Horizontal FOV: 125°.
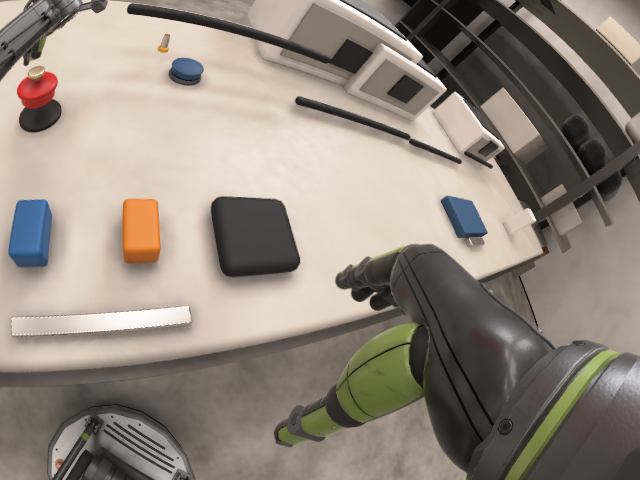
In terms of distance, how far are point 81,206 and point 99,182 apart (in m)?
0.068

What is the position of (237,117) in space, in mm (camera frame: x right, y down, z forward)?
(-243, -361, 793)

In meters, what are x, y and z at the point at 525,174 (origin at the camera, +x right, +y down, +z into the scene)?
(2.132, -0.680, 2.483)

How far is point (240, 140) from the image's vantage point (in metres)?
0.756

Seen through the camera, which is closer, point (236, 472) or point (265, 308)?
point (265, 308)

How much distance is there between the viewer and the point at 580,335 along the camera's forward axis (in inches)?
114.28

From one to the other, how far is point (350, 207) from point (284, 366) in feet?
2.849

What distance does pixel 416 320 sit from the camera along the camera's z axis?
0.329 ft

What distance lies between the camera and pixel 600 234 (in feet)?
8.954

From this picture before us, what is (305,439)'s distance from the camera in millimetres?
130

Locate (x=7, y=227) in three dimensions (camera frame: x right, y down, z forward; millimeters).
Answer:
(-584, -23, 325)

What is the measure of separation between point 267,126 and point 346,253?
45.3cm

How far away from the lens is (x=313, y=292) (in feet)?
2.165

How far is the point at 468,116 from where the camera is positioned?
5.793 feet

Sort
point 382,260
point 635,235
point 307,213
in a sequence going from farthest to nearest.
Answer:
point 635,235 → point 307,213 → point 382,260

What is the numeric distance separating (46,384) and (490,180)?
2.695 metres

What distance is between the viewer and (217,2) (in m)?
2.783

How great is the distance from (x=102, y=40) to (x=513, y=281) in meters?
4.645

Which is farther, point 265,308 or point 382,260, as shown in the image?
point 265,308

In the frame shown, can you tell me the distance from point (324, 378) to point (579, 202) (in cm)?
371.8

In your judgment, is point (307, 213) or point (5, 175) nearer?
point (5, 175)

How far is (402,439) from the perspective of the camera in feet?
4.712

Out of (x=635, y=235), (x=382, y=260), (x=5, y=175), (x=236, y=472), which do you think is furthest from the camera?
(x=635, y=235)
